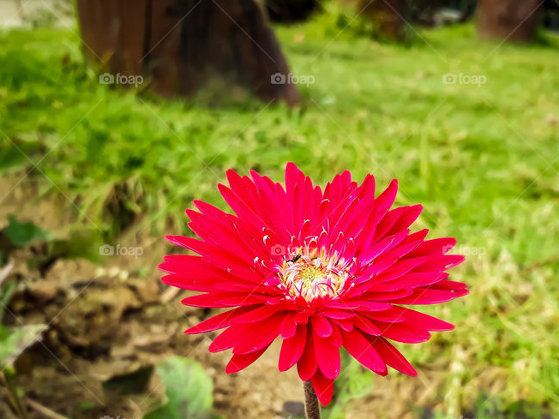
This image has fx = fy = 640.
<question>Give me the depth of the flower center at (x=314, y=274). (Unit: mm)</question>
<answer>228 mm</answer>
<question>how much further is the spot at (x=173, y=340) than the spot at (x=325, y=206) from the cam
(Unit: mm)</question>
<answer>181 mm</answer>
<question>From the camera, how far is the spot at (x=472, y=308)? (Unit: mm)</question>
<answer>388 mm</answer>
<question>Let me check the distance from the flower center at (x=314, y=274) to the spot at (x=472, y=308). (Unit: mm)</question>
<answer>192 mm</answer>
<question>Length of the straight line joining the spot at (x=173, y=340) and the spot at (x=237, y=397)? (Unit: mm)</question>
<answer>60 mm</answer>
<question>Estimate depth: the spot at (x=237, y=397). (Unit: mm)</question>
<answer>366 mm</answer>
